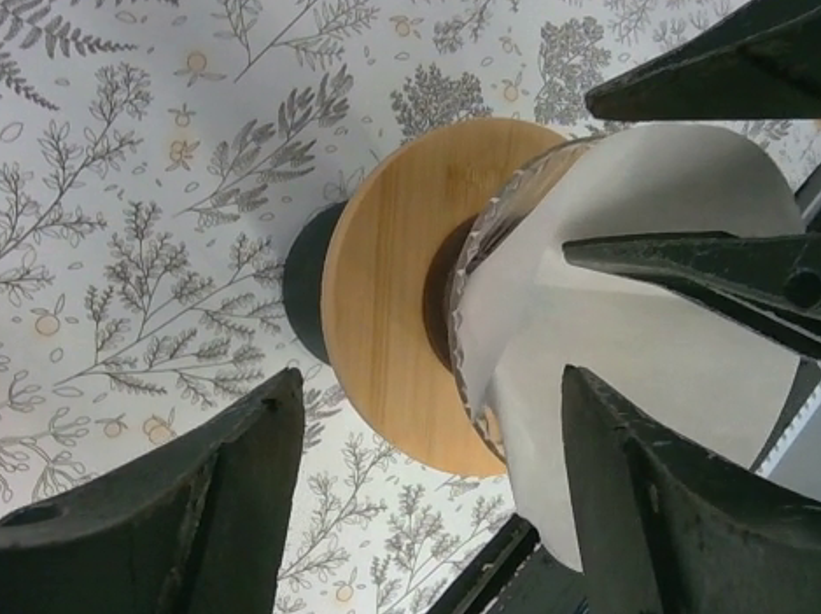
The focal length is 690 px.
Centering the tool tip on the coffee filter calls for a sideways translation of 0.064 m right.
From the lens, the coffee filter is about 0.168 m away.
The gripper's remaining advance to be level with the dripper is 0.053 m.
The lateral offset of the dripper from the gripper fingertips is 0.012 m left.
